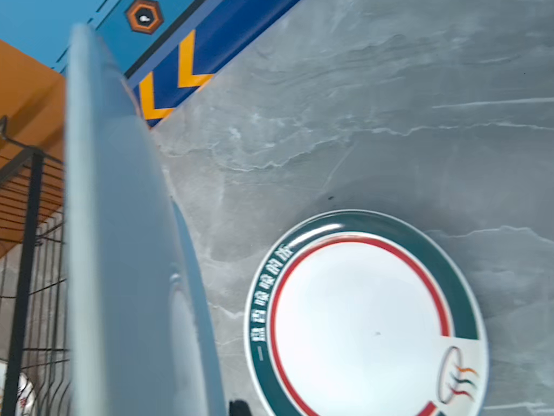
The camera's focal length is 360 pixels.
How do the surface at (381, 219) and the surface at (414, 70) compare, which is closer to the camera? the surface at (381, 219)
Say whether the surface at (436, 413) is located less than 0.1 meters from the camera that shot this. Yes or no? no
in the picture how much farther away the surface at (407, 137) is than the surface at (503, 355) approximately 0.069 meters
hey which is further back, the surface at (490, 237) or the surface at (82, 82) the surface at (490, 237)
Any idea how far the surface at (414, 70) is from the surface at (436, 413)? approximately 0.258 meters
